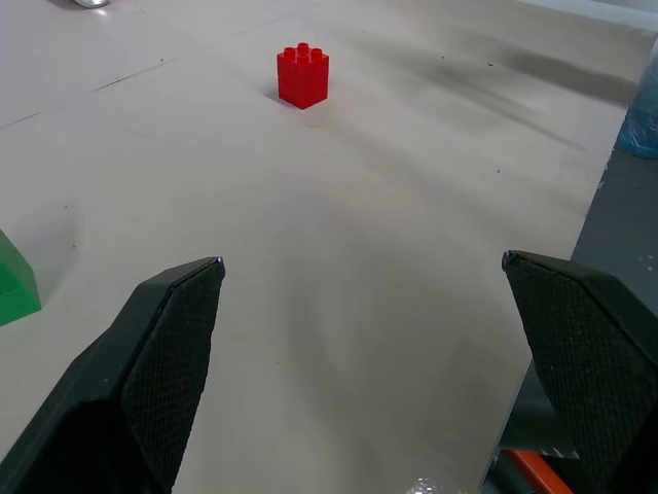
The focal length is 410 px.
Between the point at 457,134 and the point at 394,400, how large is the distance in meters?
0.226

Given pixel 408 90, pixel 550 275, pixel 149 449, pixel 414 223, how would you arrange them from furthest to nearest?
pixel 408 90 → pixel 414 223 → pixel 550 275 → pixel 149 449

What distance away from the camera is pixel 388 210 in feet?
0.831

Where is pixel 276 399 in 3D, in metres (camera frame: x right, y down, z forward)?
(-0.022, 0.063, 0.166)

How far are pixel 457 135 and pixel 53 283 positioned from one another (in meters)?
0.287

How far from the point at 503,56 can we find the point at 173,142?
35.3 centimetres

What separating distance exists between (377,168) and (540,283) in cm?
20.8

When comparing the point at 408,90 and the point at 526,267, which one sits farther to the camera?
the point at 408,90

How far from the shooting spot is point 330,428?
161 millimetres

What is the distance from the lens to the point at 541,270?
0.279 feet

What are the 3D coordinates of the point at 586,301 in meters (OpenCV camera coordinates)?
(0.045, 0.010, 0.071)

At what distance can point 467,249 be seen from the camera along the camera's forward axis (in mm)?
233

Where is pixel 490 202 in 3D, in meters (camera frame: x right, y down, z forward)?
(0.105, -0.030, 0.264)

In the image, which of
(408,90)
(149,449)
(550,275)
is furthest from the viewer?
(408,90)

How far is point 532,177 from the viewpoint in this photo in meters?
0.286

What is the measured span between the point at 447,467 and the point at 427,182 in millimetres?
177

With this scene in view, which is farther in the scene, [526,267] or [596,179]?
[596,179]

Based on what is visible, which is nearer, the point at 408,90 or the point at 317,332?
the point at 317,332

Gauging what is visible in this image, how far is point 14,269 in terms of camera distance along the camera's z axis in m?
0.183

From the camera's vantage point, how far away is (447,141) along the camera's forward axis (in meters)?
0.311

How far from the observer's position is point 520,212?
25.9cm

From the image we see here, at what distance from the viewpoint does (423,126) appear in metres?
0.324

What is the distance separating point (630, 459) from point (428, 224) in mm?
191
